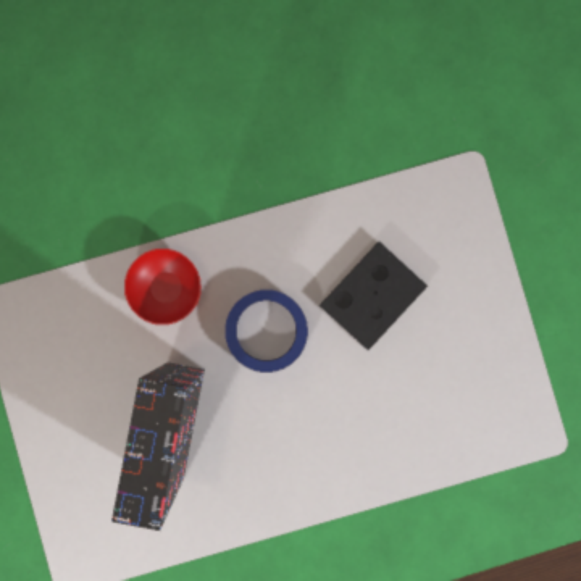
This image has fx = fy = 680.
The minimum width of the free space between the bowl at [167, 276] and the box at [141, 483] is 4.8 cm.
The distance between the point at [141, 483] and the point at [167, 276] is 29.5 cm.
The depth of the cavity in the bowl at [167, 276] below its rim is 3.2 cm.
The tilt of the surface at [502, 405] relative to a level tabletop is 0 deg.
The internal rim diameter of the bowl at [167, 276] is 9.2 cm.
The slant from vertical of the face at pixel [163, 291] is 90 deg.
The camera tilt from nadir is 3 deg.
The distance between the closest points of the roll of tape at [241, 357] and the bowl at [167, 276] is 4.1 cm.
